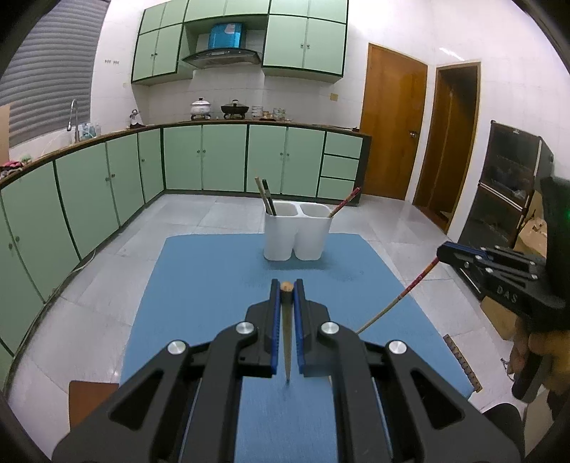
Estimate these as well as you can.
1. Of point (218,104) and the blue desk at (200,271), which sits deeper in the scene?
Point (218,104).
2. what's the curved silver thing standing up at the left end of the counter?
It looks like a kitchen faucet.
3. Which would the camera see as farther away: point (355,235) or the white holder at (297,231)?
That would be point (355,235).
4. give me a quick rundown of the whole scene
It's a kitchen with pale green cabinets along the left and back, a dark countertop, and wooden doors on the right. A flat blue area fills the middle, with a white two-part container holding sticks at its far end. Black gripper fingers come in from the bottom, and a dark robotic hand reaches in from the right.
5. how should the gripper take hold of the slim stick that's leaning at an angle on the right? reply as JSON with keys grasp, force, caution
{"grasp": "pinch across the thin shaft near its middle, fingers square to its length", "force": "light", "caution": "the dark robotic hand is at its upper end, so keep clear of it and make sure it has let go before pulling"}
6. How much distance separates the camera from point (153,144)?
69.5 inches from the camera.
